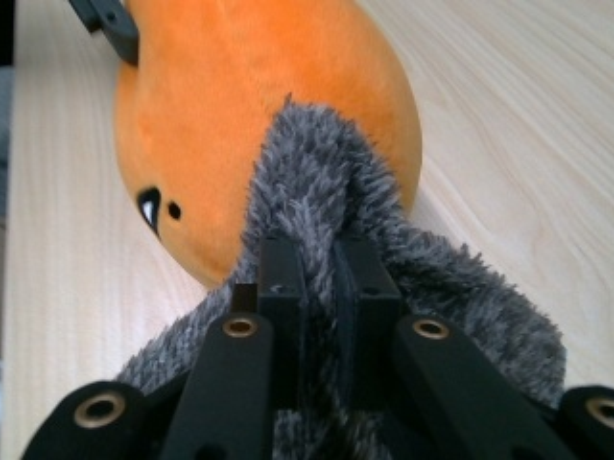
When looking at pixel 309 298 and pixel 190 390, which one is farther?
pixel 309 298

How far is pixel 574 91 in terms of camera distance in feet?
0.84

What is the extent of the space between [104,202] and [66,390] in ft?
0.33

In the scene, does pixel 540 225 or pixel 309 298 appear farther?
pixel 540 225

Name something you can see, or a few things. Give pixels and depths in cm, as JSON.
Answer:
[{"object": "toy", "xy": [246, 115], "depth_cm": 11.5}, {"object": "cloth", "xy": [438, 288], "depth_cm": 9.9}]

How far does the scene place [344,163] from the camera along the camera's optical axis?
3.93 inches

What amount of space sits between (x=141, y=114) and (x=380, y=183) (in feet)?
0.31

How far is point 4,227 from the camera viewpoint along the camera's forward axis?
0.31 m

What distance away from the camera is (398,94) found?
137mm

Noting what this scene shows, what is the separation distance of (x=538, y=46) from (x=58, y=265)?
31.5 centimetres

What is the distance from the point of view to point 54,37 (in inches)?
12.55

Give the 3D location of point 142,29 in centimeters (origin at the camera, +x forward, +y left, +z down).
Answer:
(14.8, 6.0, -7.4)

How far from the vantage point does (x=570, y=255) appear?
196 mm

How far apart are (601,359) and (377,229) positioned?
12.9 centimetres

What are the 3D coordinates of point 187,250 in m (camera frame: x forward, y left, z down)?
(0.137, 0.040, 0.007)

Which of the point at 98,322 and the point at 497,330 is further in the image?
the point at 98,322

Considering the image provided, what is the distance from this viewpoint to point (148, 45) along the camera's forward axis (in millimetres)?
145

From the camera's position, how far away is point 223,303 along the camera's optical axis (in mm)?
91
